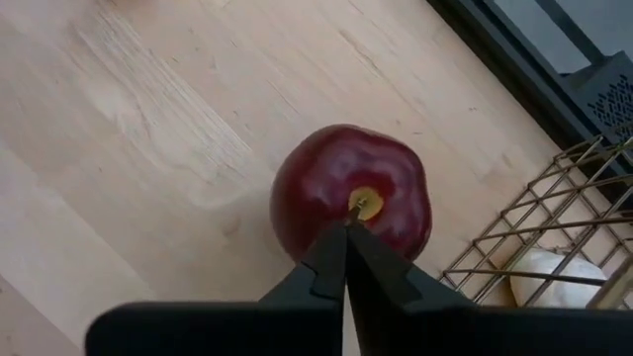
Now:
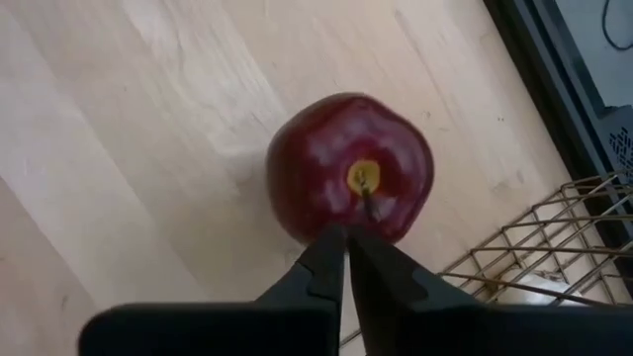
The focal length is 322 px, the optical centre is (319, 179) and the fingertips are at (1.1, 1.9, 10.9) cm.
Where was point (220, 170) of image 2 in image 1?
[206, 225]
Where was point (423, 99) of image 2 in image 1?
[390, 108]
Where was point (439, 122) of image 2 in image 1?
[411, 127]
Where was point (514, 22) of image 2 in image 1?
[460, 13]
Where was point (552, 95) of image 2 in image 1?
[517, 75]
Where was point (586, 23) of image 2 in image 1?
out of view
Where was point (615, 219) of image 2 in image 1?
[615, 180]
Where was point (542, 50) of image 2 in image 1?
[495, 35]
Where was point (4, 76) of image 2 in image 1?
out of view
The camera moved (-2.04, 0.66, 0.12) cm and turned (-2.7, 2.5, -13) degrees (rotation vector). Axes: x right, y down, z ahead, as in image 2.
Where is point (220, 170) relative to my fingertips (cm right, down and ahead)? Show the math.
Match in image 1: (206, 225)
Lens distortion: small
With the camera's turn undone = (206, 225) rotated by (2.7, -2.5, 13) degrees = (185, 182)
Parallax in x = 185 - 220 = -35 px
Pixels from centre = 185 - 319 = -134 px
Depth = (focal length * move right - pixels from centre * move ahead) / parallax = (322 * (-2.04) - (-134) * 0.12) / (-35) = (-656.88 - (-16.08)) / (-35) = -640.8 / (-35) = 18.3 cm
Right of the camera = (x - centre x) * depth / focal length = (220 - 319) * 18.3 / 322 = -5.6 cm
Down from the camera = (y - centre y) * depth / focal length = (170 - 179) * 18.3 / 322 = -0.5 cm
From the fingertips = (right, down, depth) - fingertips = (-5.6, -0.5, 18.3) - (1.1, 1.9, 10.9) = (-6.7, -2.4, 7.4) cm
Would closing now pinch that exact spot? no
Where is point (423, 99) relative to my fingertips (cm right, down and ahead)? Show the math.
Match in image 1: (390, 108)
Lens distortion: small
With the camera's turn undone = (390, 108) rotated by (2.7, -2.5, 13) degrees = (392, 109)
Parallax in x = 392 - 423 = -31 px
Pixels from centre = 392 - 319 = 73 px
Depth = (focal length * move right - pixels from centre * move ahead) / parallax = (322 * (-2.04) - 73 * 0.12) / (-31) = (-656.88 - 8.76) / (-31) = -665.64 / (-31) = 21.5 cm
Right of the camera = (x - centre x) * depth / focal length = (423 - 319) * 21.5 / 322 = 6.9 cm
Down from the camera = (y - centre y) * depth / focal length = (99 - 179) * 21.5 / 322 = -5.3 cm
From the fingertips = (right, down, depth) - fingertips = (6.9, -5.3, 21.5) - (1.1, 1.9, 10.9) = (5.8, -7.2, 10.6) cm
Would closing now pinch that exact spot? no
